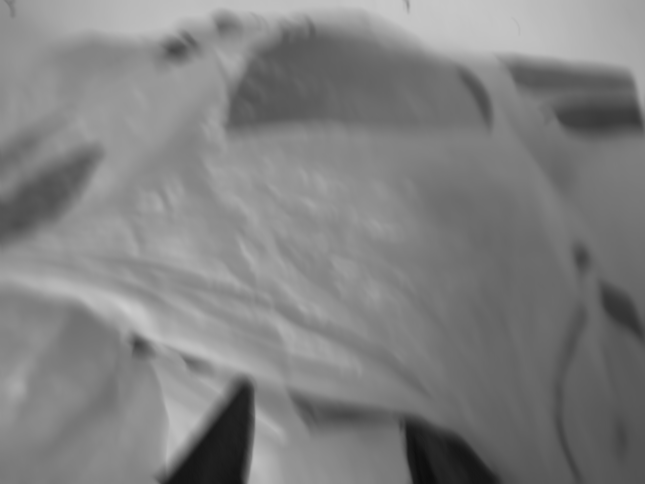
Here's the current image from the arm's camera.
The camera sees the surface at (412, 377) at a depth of 0.078 metres.
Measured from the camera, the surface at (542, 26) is 0.191 metres away.
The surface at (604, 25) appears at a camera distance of 0.188 metres.
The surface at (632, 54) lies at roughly 0.184 metres from the camera.
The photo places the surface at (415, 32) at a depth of 0.197 metres.
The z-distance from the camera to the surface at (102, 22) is 0.215 metres.
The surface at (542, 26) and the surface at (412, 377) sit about 0.255 metres from each other.
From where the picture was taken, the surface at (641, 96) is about 0.180 metres away.
